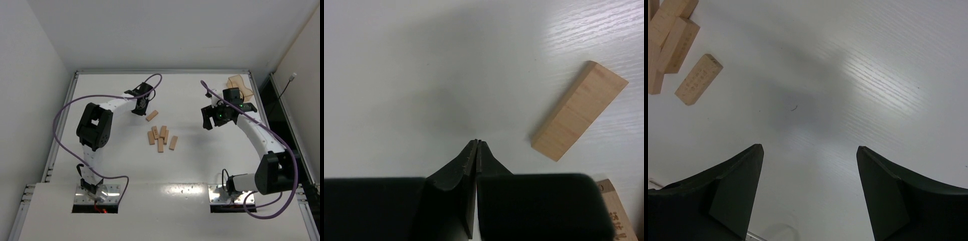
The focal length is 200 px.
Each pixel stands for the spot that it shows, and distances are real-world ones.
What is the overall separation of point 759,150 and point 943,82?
234mm

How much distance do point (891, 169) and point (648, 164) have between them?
0.386 m

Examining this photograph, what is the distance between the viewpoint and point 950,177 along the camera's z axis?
274 millimetres

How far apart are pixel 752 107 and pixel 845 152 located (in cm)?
14.6

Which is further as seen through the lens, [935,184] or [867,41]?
[867,41]

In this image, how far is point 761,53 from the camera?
25.5 cm

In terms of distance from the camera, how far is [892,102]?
0.834 ft

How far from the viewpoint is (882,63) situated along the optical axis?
0.242 m

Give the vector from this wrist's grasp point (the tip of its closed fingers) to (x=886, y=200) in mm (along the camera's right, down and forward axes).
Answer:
(38, 14, -57)

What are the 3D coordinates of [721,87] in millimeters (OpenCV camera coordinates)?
(-126, -50, 273)

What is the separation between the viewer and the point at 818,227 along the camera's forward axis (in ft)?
1.058

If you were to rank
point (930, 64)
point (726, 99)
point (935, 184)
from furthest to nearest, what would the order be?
point (726, 99) > point (930, 64) > point (935, 184)

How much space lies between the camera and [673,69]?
261 millimetres

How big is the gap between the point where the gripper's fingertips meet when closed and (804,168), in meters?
0.152

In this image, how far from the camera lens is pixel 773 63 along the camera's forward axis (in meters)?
0.256

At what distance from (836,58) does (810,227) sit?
267 mm

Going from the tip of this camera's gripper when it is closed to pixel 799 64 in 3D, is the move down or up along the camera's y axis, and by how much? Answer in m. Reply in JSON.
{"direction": "up", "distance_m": 0.097}

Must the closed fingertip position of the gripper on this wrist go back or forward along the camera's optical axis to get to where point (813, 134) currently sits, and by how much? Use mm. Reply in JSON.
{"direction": "forward", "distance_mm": 129}

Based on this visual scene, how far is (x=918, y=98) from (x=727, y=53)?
0.835 feet

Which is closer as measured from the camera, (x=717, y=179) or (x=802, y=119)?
(x=717, y=179)

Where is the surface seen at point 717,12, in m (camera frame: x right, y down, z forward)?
(-0.119, -0.140, 0.246)

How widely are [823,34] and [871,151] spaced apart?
6.69 inches

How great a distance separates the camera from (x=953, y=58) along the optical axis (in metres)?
0.232

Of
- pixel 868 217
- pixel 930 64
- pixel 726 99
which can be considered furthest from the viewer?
pixel 868 217

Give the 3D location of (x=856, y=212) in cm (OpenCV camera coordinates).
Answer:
(7.0, 13.9, 30.7)

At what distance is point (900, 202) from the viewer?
3.07 inches

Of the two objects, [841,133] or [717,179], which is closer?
[717,179]
